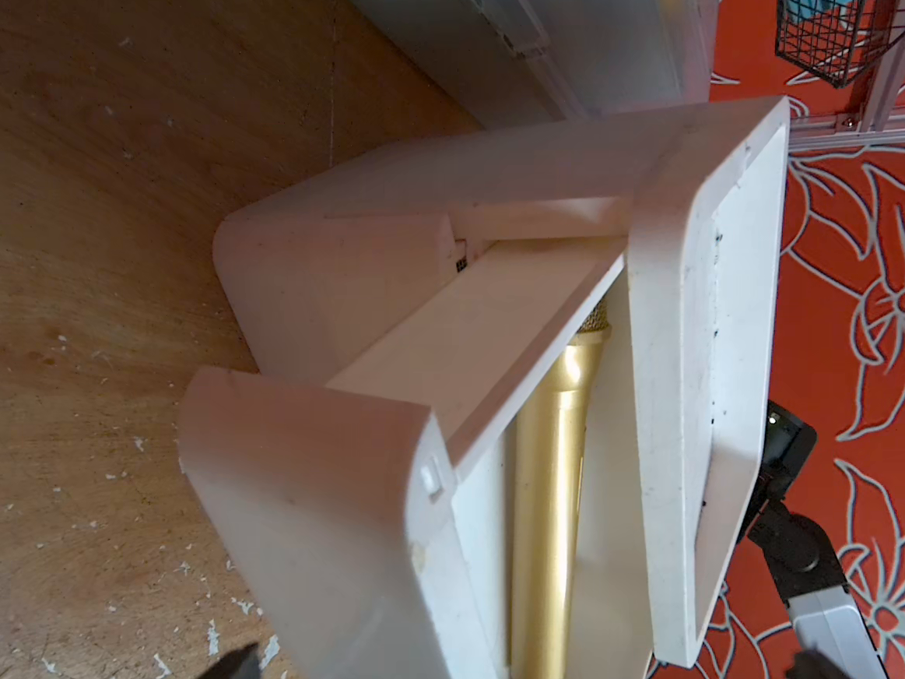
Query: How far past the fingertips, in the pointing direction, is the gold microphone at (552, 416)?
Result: approx. 0.149 meters
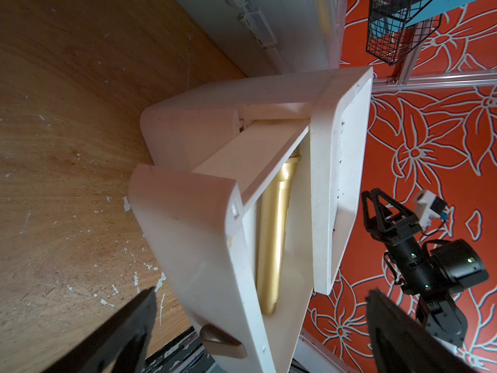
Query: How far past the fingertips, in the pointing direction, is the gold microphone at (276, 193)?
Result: approx. 0.148 meters
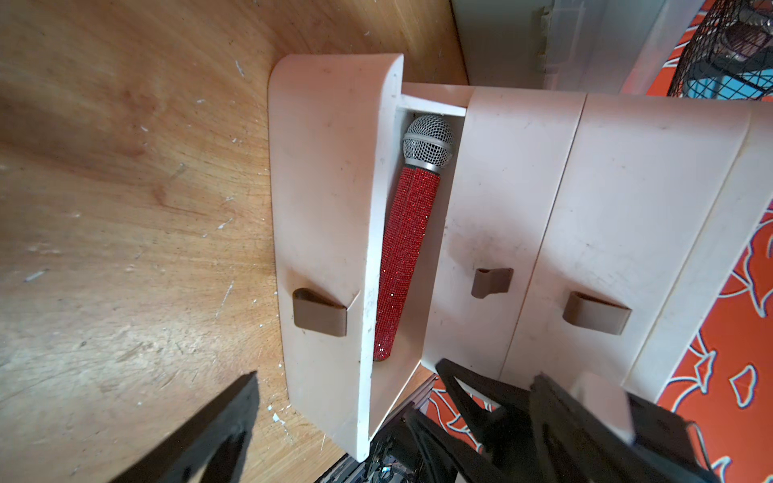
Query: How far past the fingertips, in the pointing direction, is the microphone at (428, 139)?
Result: approx. 0.180 meters
